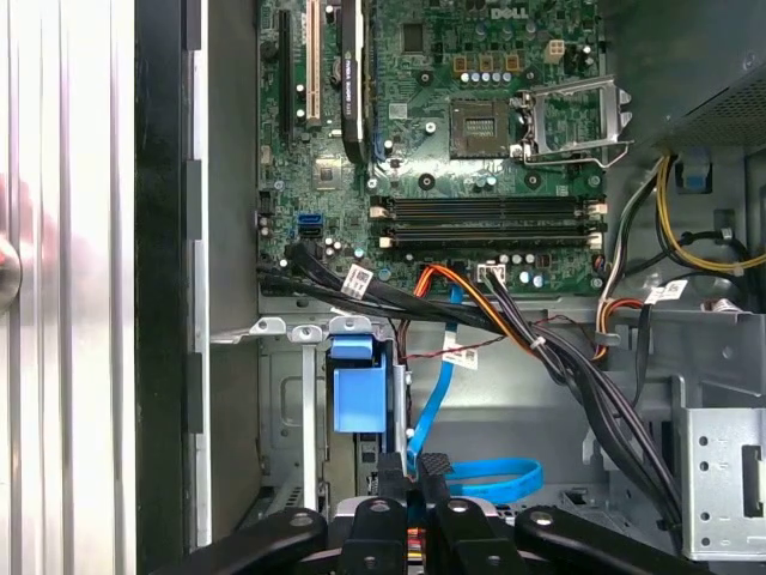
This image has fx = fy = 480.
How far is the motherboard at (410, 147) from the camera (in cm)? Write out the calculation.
Real size ≈ 22.0 cm
Edges: (260, 147), (582, 147)
Size in the image = 582 − 260 = 322 px
Depth = focal length × real size ÷ size in the image = 480 × 22.0 ÷ 322 = 32.8 cm
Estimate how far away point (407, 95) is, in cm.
33.9
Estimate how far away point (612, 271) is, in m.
0.324
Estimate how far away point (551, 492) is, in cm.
34.4
